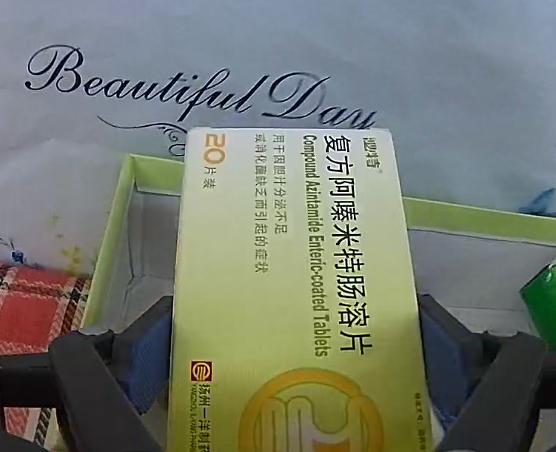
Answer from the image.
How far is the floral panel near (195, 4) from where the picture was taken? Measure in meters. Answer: Close to 0.225 m.
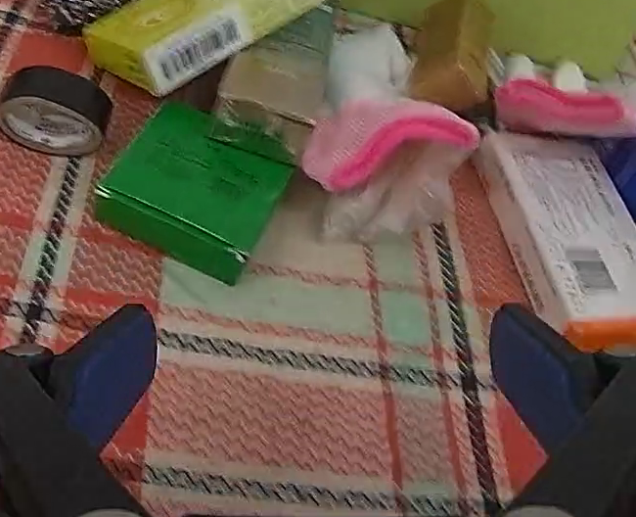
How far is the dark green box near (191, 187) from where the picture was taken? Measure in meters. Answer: Close to 0.261 m.
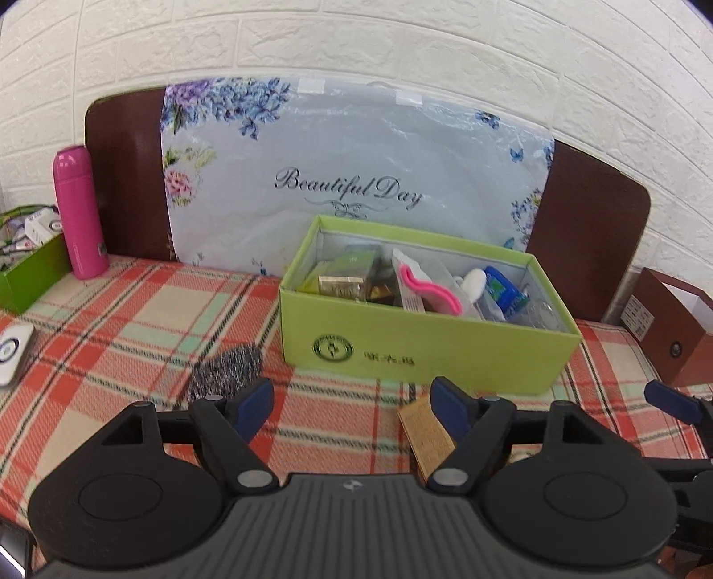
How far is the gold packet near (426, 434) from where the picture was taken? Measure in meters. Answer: Close to 0.234 m.
